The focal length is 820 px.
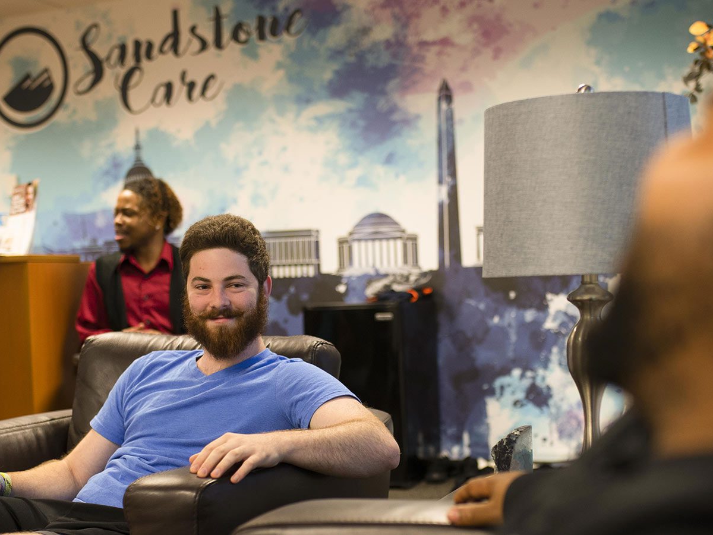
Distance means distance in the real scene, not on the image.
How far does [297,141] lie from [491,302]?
152cm

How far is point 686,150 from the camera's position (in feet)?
1.55

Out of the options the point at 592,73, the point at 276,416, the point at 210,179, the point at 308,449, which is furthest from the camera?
the point at 210,179

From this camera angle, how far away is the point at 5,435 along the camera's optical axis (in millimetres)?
2353

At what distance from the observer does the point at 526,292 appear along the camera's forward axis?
4.46m

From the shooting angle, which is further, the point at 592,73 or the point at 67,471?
the point at 592,73

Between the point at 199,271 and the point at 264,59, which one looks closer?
the point at 199,271

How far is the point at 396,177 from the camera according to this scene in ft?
15.5

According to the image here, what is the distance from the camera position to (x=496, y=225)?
5.73 ft

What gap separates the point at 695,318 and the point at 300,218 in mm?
4541

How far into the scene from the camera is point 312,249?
16.2ft

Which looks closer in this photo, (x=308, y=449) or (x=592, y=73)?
(x=308, y=449)

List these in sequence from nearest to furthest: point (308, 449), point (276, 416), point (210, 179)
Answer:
point (308, 449) → point (276, 416) → point (210, 179)

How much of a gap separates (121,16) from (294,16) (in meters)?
1.26

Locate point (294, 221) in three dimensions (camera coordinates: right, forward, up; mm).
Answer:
(-377, 4959, 279)

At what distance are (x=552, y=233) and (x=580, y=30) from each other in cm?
308

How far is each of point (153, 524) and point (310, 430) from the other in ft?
1.26

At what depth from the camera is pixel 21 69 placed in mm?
5699

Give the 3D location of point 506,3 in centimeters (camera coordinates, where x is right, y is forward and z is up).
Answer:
(83, 453, 146)

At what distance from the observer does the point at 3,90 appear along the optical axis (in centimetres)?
575

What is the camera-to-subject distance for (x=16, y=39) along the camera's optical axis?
18.7ft

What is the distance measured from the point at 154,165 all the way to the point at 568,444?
3065mm

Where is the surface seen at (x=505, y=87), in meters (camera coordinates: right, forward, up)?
(0.83, 4.52, 1.00)
